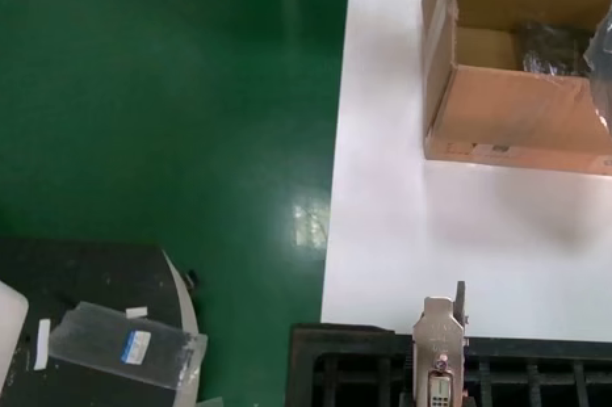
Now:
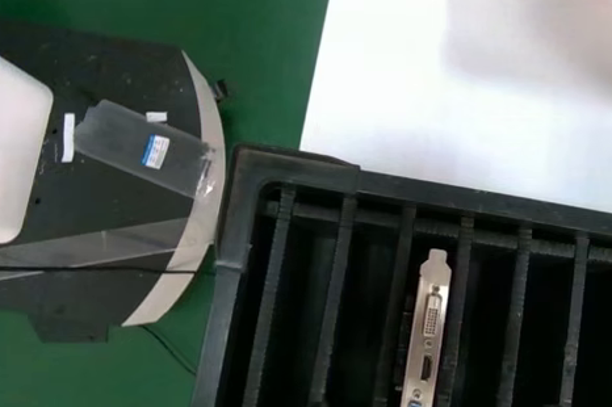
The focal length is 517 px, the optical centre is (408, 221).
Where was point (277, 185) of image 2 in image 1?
[323, 357]
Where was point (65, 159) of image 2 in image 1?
[37, 367]
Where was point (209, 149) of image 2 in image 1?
[191, 338]
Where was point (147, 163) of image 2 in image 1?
[127, 360]
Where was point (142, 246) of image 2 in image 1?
out of view
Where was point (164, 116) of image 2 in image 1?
[145, 311]
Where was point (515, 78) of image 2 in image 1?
[491, 244]
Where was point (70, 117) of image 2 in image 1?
[45, 323]
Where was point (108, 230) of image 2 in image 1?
out of view
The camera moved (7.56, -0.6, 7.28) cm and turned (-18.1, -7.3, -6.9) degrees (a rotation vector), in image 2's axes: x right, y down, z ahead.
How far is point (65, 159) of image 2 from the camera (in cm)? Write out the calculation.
In image 1: (37, 367)
Lens distortion: small
Corrected for the turn = (37, 367) rotated by (18.1, 7.3, 6.9) degrees = (132, 159)
Parallax in x = 132 - 65 = 67 px
Pixels from centre = 132 - 408 = -276 px
Depth = (focal length * move right - pixels from centre * move ahead) / parallax = (517 * 7.56 - (-276) * 7.28) / 67 = (3908.52 - (-2009.28)) / 67 = 5917.8 / 67 = 88.3 cm
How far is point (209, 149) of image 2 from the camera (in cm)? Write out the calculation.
In image 1: (191, 338)
Lens distortion: small
Corrected for the turn = (191, 338) rotated by (18.1, 7.3, 6.9) degrees = (265, 150)
Parallax in x = 265 - 209 = 56 px
Pixels from centre = 265 - 408 = -143 px
Depth = (focal length * move right - pixels from centre * move ahead) / parallax = (517 * 7.56 - (-143) * 7.28) / 56 = (3908.52 - (-1041.04)) / 56 = 4949.56 / 56 = 88.4 cm
